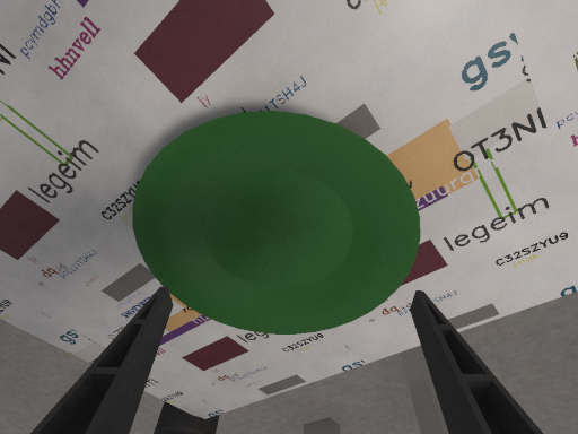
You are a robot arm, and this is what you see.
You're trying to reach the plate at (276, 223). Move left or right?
left
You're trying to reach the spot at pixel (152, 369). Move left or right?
left
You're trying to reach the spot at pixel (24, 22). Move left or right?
left
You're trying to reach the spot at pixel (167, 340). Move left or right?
left
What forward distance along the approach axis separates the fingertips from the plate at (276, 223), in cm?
10.6 cm
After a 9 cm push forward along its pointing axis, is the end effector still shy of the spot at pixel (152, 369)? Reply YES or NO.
YES
